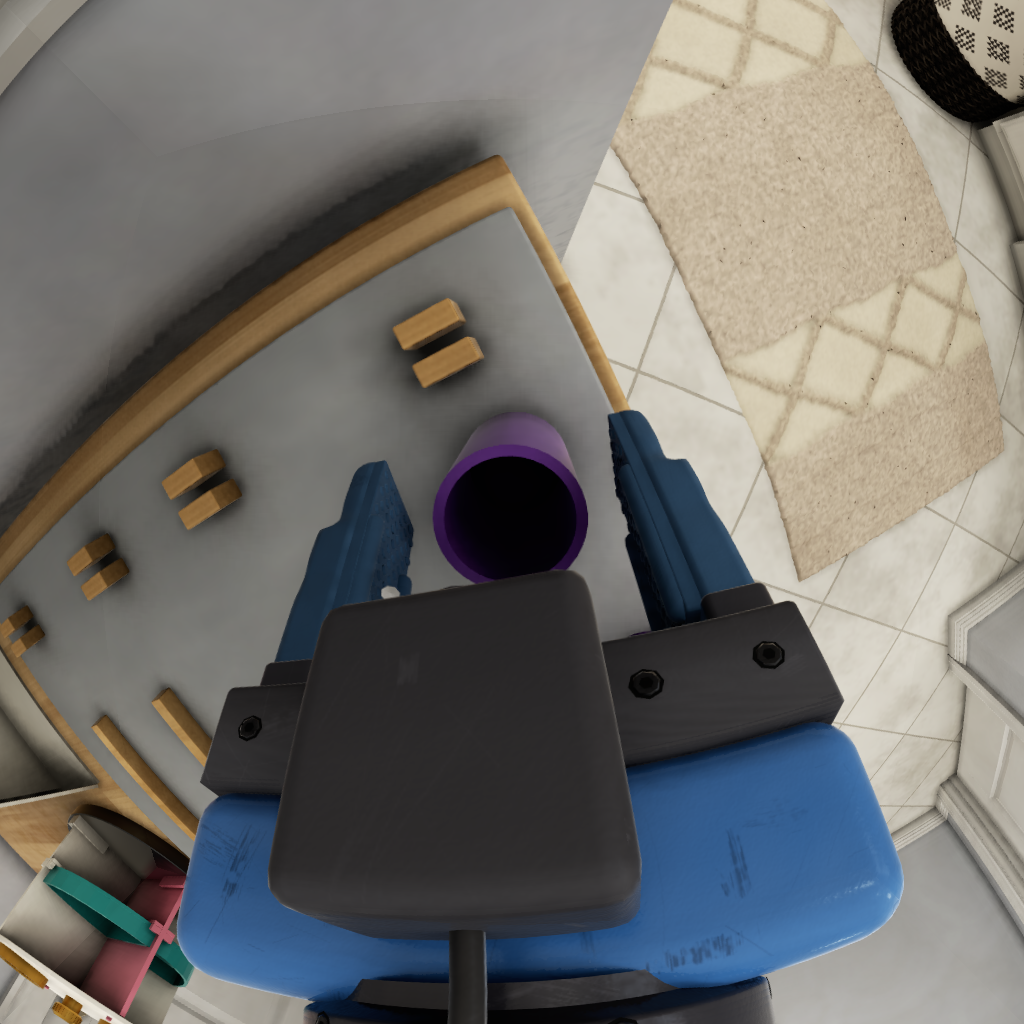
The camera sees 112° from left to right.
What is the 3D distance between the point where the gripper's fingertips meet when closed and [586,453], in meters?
0.069

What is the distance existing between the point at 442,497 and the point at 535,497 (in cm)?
7.8

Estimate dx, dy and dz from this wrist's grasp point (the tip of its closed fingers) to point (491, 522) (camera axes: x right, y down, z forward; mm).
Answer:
(-5, 15, 40)

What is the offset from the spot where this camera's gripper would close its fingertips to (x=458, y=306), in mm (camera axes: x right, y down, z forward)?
(-19, -71, 42)

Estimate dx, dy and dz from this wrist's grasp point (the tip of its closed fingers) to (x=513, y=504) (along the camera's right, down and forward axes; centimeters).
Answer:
(0.3, 0.8, 6.2)

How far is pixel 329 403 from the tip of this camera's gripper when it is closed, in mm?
100

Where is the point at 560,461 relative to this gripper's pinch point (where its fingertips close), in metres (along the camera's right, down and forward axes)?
(0.016, -0.003, -0.015)

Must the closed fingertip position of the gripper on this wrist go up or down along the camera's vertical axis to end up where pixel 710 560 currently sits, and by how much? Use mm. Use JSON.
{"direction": "down", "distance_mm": 20}

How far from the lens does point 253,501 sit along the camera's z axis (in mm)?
228

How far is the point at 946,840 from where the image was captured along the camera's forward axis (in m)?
1.284

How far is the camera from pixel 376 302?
0.200m

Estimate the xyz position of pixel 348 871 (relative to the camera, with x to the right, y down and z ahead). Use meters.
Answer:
(-0.013, 0.028, 0.033)

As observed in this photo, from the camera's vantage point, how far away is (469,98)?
0.519ft

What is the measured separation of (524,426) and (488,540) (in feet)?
0.134

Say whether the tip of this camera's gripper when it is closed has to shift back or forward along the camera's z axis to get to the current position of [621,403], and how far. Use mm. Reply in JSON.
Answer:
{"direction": "forward", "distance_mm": 60}

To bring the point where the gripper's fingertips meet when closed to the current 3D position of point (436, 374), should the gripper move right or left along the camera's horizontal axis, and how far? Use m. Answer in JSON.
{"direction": "left", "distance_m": 0.025}

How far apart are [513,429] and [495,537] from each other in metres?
0.041

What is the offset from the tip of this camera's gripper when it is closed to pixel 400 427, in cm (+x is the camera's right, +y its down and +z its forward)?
(-4.5, -2.4, 5.8)

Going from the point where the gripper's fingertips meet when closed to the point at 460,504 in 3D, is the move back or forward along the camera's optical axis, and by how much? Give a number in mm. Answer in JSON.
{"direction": "forward", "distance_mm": 22}

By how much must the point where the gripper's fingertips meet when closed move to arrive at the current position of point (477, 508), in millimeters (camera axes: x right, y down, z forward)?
(-11, 10, 43)
